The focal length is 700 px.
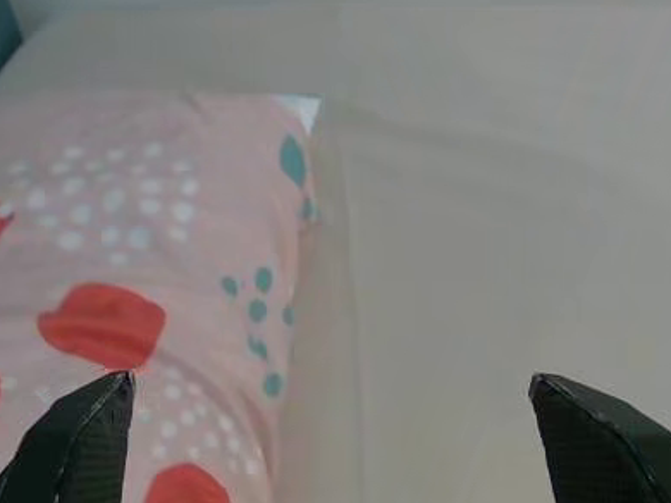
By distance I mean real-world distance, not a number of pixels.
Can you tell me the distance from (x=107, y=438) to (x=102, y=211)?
327 millimetres

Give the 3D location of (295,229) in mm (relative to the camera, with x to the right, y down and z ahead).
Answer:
(-28, -14, 483)

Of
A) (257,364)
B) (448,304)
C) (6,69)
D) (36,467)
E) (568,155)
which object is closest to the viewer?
(36,467)

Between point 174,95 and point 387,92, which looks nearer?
point 174,95

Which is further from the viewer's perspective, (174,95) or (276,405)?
(174,95)

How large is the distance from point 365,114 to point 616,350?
308 millimetres

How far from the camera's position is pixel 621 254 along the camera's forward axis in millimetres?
522

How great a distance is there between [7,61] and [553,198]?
616 mm

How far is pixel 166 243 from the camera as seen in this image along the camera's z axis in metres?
0.389

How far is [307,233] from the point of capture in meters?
0.525

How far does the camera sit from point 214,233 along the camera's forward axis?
411 mm

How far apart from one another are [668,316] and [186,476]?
13.26 inches

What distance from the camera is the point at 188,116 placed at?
49.0cm

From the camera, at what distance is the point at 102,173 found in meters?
0.429

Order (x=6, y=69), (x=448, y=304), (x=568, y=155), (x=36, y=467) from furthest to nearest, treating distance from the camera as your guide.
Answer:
(x=6, y=69) → (x=568, y=155) → (x=448, y=304) → (x=36, y=467)

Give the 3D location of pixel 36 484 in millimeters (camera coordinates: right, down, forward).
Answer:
(-33, 26, 75)

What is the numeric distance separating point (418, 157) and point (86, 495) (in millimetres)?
540

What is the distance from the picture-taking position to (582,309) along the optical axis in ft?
1.589

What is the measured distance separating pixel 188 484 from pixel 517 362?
234mm

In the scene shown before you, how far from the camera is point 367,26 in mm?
786

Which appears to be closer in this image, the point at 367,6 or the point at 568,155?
the point at 568,155

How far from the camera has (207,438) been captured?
33.0cm

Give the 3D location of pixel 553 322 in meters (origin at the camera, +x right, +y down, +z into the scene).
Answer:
(0.143, 0.048, 0.477)
